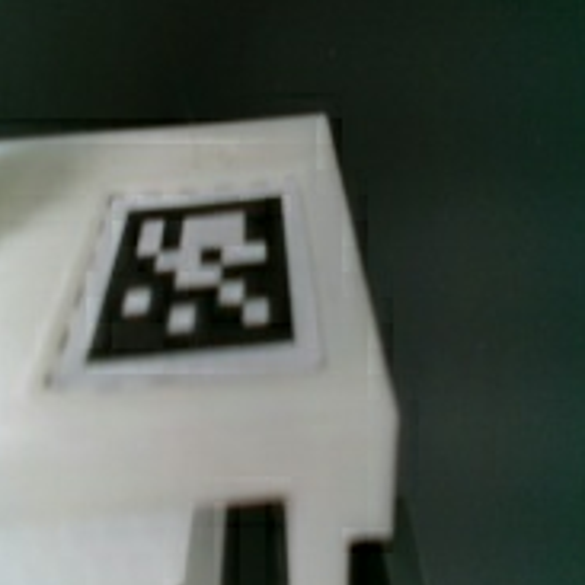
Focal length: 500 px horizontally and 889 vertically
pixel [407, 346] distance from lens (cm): 16
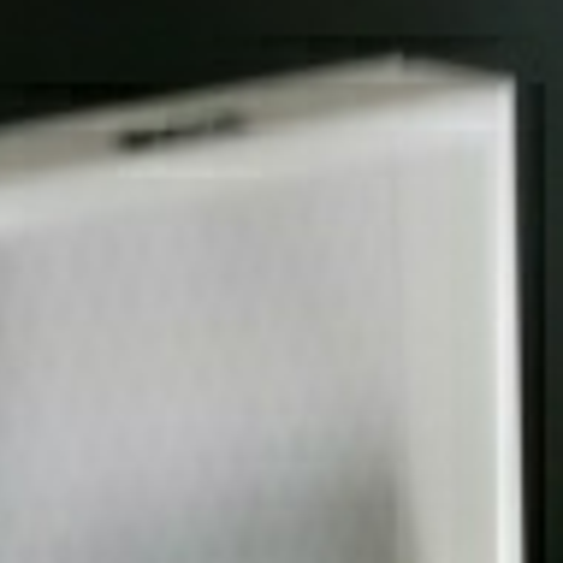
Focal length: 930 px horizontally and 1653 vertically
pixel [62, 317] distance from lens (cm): 18
